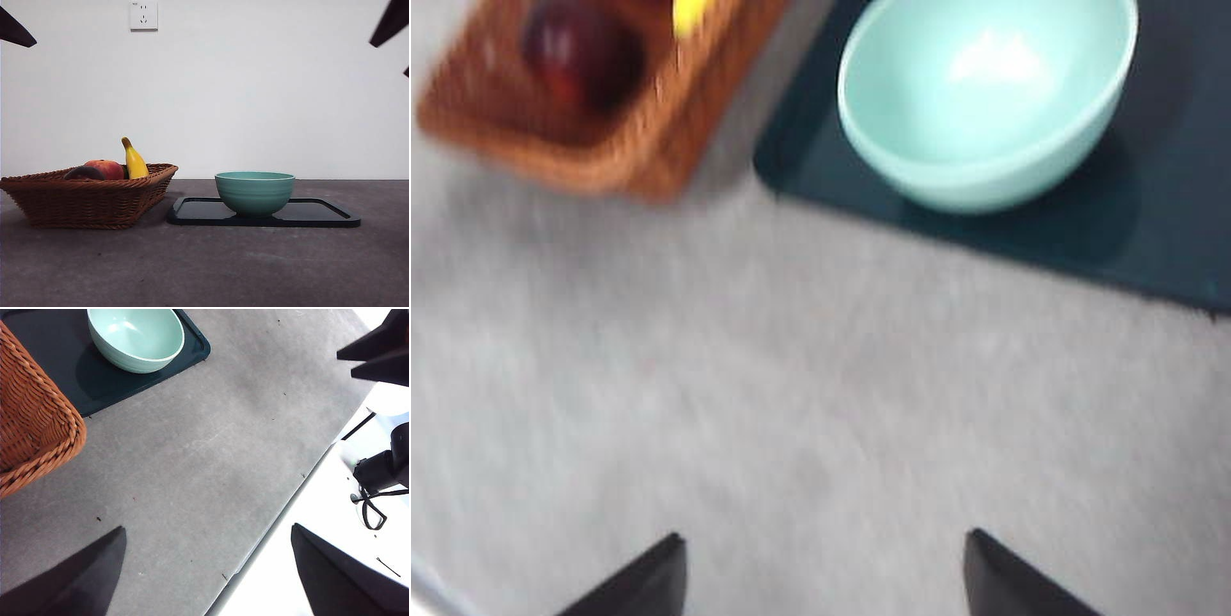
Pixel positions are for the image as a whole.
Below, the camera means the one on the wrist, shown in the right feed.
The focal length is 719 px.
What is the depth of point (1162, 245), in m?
0.30
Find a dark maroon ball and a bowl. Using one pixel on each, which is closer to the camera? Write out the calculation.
Dark maroon ball: pixel (577, 45), depth ~ 41.0 cm
Bowl: pixel (985, 96), depth ~ 35.3 cm
Comparison: 35.3 < 41.0
Closer: bowl
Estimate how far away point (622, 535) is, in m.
0.34
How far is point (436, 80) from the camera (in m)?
0.43
